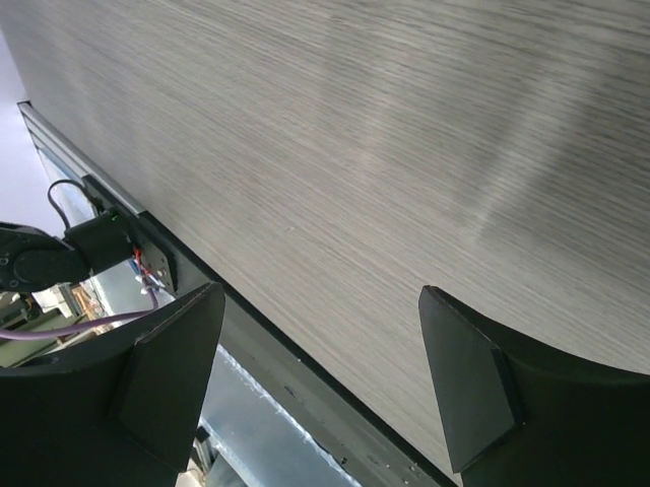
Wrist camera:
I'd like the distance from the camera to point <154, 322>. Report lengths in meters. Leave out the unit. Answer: 0.100
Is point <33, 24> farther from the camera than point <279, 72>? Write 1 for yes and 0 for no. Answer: 1
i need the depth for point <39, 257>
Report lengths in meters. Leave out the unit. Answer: 0.402
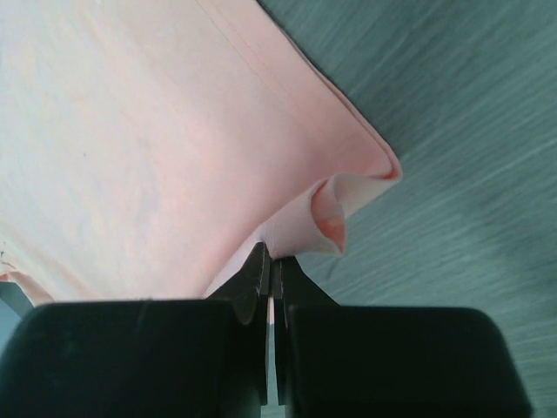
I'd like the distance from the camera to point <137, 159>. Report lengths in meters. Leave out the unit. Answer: 0.254
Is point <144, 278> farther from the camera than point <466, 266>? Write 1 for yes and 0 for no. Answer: 1
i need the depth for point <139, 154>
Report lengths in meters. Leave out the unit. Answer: 0.249
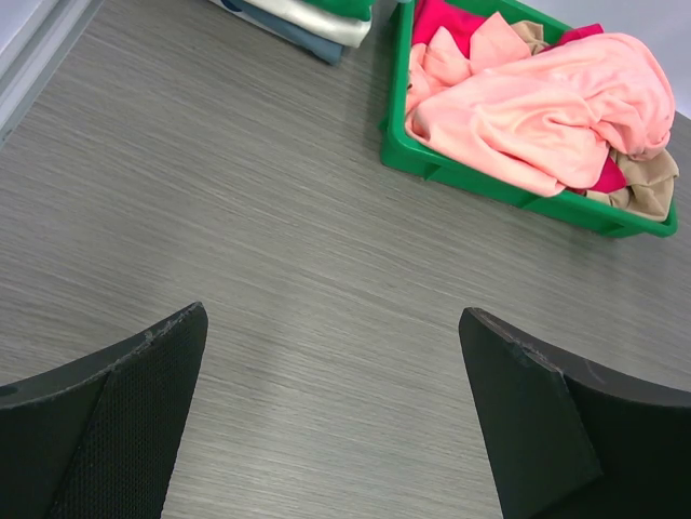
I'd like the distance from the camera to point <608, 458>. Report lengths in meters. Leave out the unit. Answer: 0.069
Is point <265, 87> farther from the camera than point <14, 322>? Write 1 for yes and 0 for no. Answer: 1
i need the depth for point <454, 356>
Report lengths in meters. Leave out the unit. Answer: 0.411
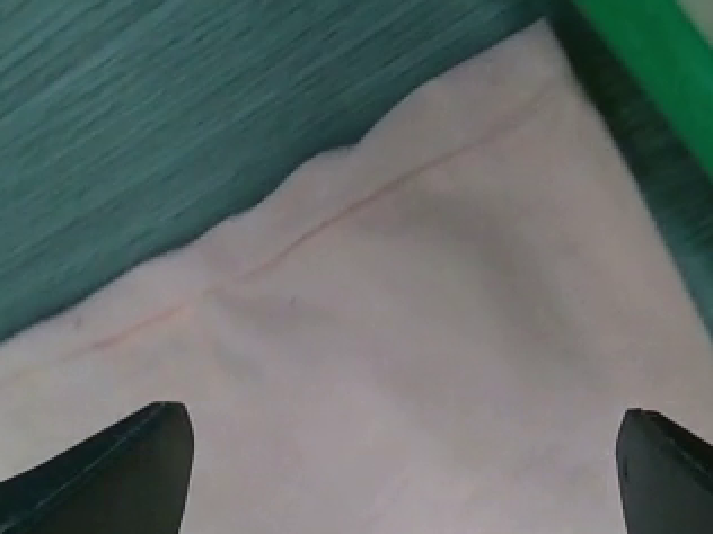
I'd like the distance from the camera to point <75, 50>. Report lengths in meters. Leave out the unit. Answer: 0.228
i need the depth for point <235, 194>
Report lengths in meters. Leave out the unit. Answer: 0.226
